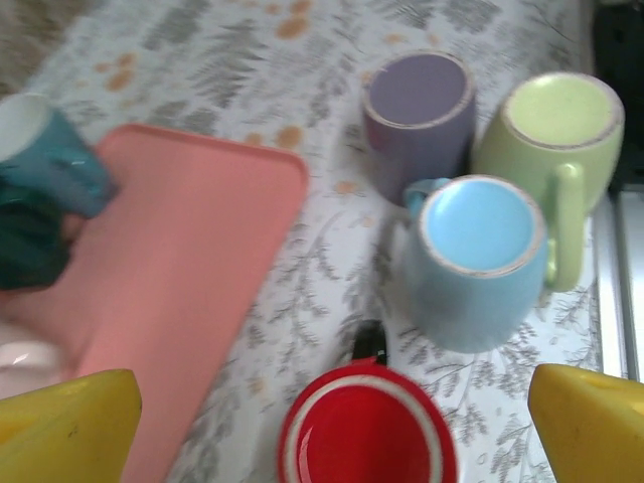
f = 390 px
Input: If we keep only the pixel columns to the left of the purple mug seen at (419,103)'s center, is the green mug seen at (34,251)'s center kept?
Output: Yes
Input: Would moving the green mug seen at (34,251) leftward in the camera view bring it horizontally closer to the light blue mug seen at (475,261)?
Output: No
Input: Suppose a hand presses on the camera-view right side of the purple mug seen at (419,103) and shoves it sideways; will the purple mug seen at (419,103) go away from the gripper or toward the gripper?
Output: Toward the gripper
